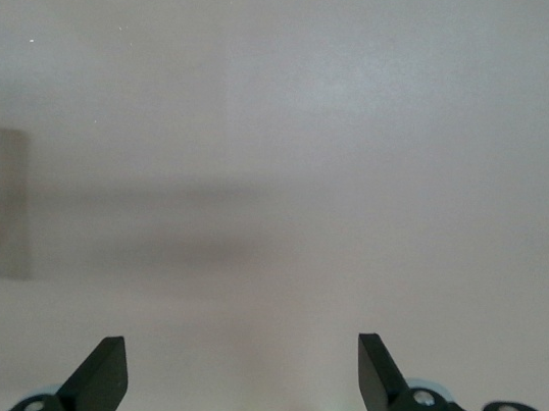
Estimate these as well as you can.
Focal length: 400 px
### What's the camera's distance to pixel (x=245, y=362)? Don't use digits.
sixty-nine centimetres

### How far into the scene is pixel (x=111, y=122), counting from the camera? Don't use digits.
sixty-one centimetres

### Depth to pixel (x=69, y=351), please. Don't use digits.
seventy centimetres

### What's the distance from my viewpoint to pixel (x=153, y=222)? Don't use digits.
sixty-four centimetres

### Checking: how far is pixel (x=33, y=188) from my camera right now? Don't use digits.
sixty-four centimetres

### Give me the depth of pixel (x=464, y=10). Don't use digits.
fifty-six centimetres

